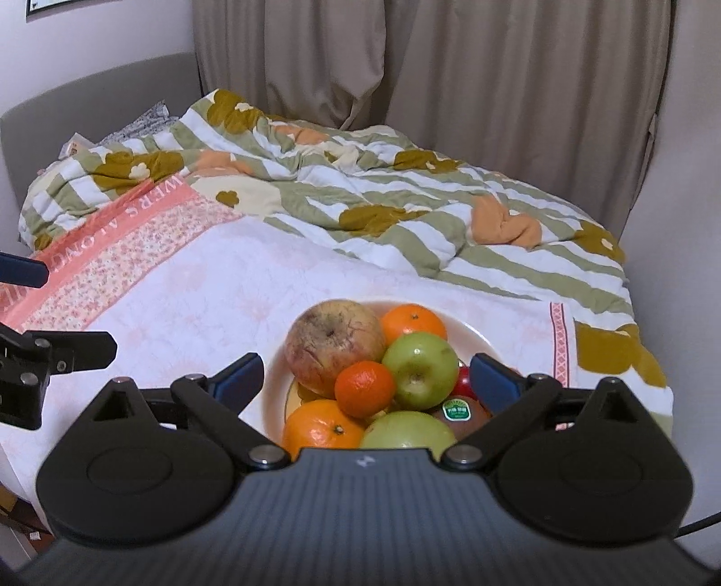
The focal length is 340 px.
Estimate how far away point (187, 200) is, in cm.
49.9
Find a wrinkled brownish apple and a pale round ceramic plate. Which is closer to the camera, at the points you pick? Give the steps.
Wrinkled brownish apple: at (336, 334), depth ≈ 22.4 cm
Pale round ceramic plate: at (467, 341), depth ≈ 28.5 cm
Depths: 22.4 < 28.5
Closer: wrinkled brownish apple
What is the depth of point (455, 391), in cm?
24.1
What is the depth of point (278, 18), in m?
1.13
